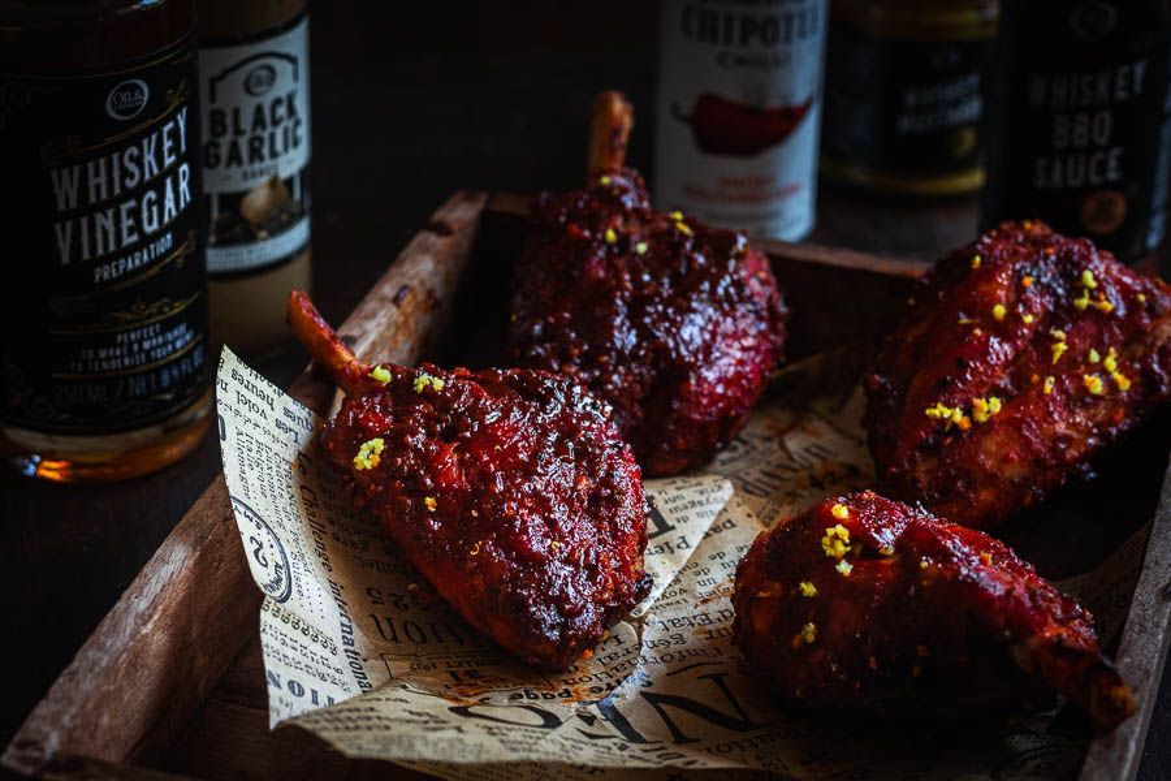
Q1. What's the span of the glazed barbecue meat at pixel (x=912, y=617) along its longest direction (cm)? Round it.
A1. 11 cm.

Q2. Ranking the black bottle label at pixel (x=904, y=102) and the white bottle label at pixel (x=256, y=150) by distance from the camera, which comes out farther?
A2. The black bottle label.

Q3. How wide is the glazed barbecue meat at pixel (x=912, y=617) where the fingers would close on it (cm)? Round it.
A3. 5 cm.

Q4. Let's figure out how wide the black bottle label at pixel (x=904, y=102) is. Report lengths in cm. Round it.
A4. 6 cm.

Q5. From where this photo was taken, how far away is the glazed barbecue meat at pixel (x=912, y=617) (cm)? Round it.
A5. 66 cm.

